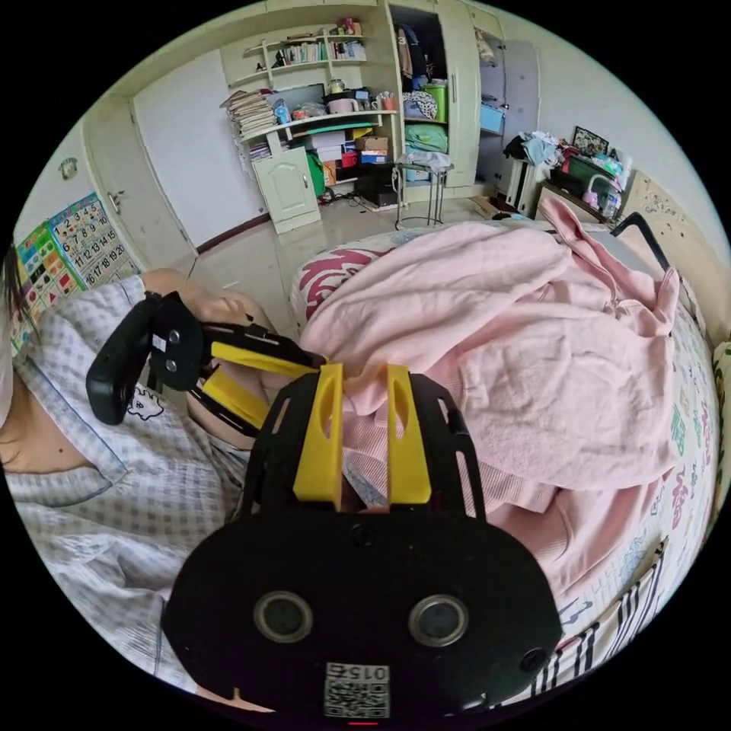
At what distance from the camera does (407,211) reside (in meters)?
1.548

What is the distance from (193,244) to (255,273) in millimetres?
1321

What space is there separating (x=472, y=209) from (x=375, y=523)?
235.1 cm

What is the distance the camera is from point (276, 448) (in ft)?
0.236

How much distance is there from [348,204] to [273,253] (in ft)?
3.133

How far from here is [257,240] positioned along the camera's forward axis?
1.595 metres

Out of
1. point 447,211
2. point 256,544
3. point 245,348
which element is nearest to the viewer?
point 256,544

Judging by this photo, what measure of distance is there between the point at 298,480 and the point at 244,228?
265.8 centimetres

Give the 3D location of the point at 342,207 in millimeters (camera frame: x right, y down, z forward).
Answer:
(-236, -1557, 1705)

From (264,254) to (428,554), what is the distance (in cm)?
187.1

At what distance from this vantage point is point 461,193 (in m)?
1.629

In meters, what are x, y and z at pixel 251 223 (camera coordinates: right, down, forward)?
(-1.227, -1.563, 1.780)

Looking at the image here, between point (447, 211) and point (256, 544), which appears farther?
point (447, 211)

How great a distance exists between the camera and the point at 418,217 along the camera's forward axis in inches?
57.89

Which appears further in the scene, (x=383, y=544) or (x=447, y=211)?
(x=447, y=211)

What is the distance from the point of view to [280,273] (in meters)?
1.261

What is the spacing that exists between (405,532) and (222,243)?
2689 millimetres

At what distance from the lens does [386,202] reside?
1553 mm

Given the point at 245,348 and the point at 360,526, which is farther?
the point at 245,348

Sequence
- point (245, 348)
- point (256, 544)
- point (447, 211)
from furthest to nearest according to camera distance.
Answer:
1. point (447, 211)
2. point (245, 348)
3. point (256, 544)

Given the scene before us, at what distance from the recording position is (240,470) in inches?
11.85

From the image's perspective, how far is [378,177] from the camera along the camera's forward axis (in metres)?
1.380

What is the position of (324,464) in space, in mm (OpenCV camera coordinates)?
(-14, 32, 68)
